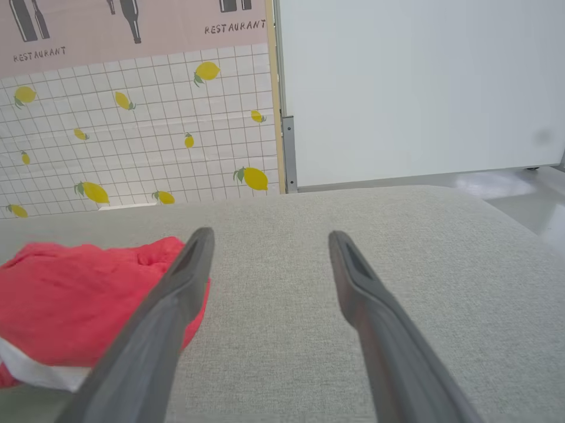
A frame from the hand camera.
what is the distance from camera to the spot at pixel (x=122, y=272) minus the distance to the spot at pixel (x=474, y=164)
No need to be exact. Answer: -95 centimeters
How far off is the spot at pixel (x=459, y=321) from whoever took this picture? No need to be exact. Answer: 26 centimeters
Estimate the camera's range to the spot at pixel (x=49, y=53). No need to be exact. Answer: 79 centimeters
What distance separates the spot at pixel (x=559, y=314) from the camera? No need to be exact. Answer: 26 centimeters
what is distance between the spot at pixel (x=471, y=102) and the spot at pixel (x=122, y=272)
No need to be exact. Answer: 123 centimeters
